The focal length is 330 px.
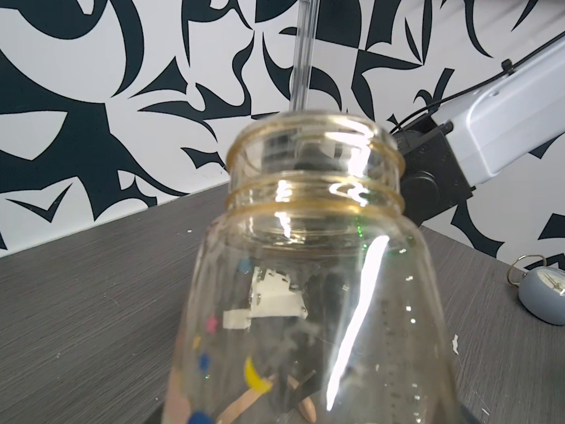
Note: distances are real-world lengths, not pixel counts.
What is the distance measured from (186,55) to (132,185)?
24.9 centimetres

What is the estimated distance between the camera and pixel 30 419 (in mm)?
308

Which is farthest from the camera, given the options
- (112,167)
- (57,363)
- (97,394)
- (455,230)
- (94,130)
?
(455,230)

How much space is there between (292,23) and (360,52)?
0.181m

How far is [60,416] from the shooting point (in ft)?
1.023

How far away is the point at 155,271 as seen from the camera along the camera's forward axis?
1.639 ft

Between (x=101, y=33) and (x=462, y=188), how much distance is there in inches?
21.57

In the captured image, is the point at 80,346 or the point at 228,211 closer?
the point at 228,211

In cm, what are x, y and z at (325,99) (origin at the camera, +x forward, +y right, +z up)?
(88.8, 11.9, 28.4)

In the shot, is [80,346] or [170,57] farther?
[170,57]

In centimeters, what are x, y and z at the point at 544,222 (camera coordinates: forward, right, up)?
(61.7, 52.8, -2.1)

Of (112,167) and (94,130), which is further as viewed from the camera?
(112,167)

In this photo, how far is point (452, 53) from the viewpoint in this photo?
2.141 feet

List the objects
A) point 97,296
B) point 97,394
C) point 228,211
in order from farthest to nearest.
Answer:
point 97,296 > point 97,394 > point 228,211

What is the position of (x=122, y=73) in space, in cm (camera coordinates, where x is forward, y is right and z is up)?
(56.4, -26.0, 21.1)

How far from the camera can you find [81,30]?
50.2 centimetres

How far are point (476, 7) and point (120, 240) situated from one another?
2.468 feet

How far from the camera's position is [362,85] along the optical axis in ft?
2.640

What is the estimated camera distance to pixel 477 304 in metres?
0.504

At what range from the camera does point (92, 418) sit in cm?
31.3

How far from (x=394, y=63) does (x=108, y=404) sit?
77.2cm

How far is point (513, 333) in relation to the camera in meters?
0.456

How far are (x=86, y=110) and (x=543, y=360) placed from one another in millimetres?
761
